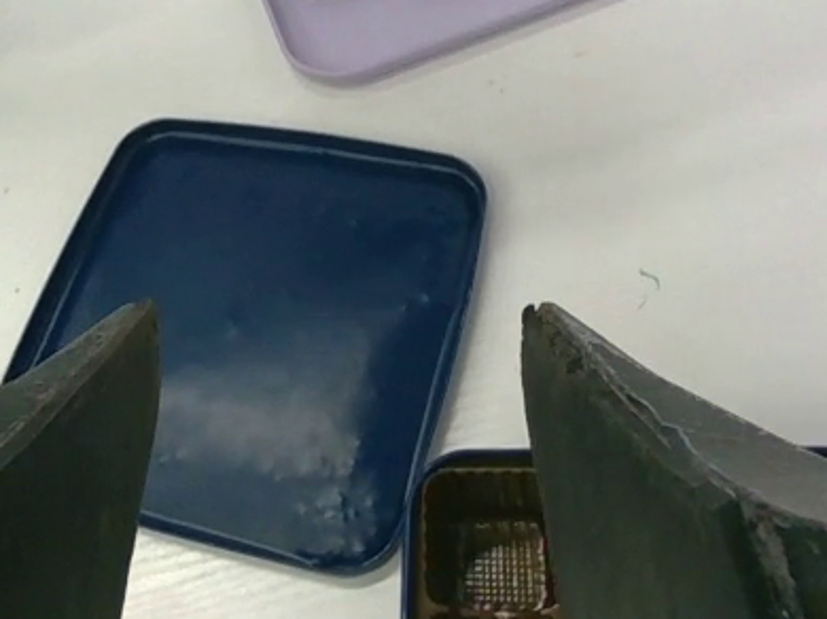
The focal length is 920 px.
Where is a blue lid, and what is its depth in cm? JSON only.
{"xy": [293, 236], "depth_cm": 41.6}
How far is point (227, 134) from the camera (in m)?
0.45
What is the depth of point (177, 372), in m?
0.39
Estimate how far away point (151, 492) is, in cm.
36.5
